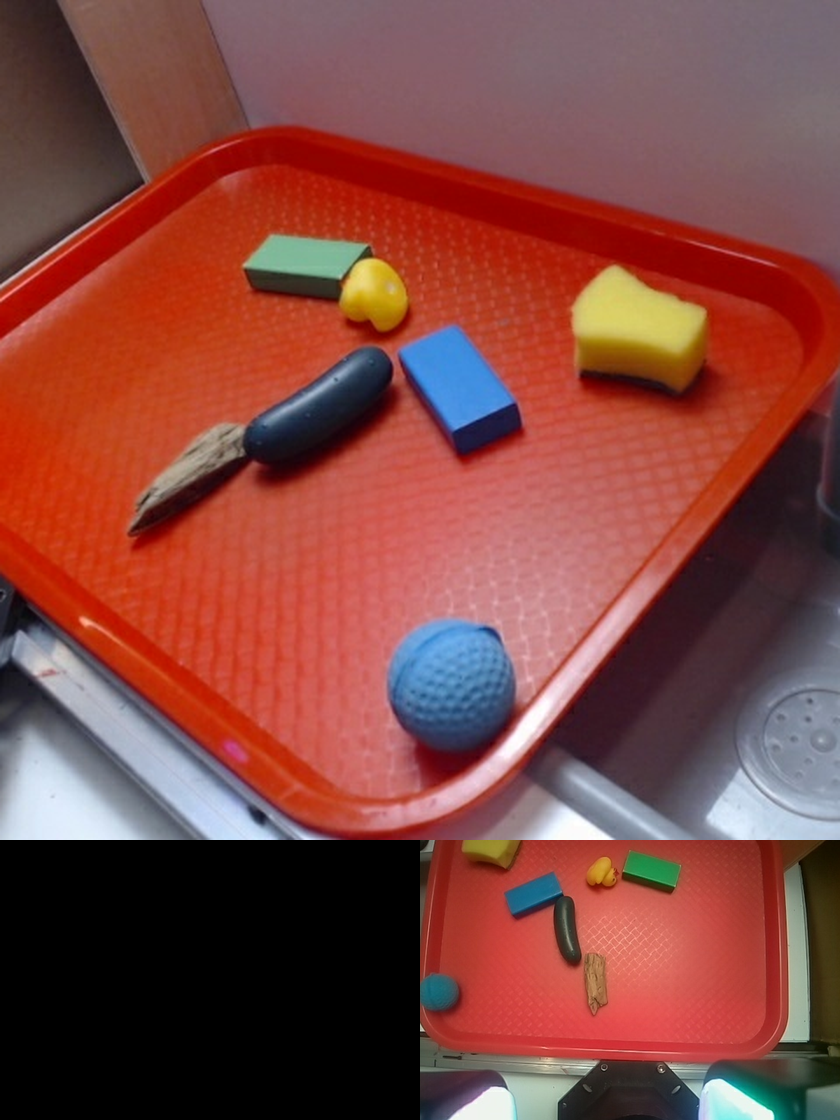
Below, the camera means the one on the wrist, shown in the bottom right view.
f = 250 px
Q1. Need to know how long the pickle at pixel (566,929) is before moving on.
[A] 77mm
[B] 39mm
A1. [A] 77mm

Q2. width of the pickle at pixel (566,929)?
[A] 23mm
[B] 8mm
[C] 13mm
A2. [A] 23mm

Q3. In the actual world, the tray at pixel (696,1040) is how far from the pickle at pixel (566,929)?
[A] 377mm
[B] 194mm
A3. [B] 194mm

